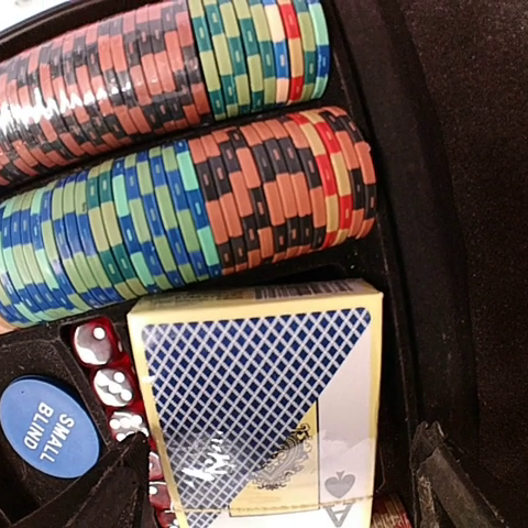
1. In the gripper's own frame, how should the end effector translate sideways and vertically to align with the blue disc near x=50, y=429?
Left 4 inches; down 1 inch.
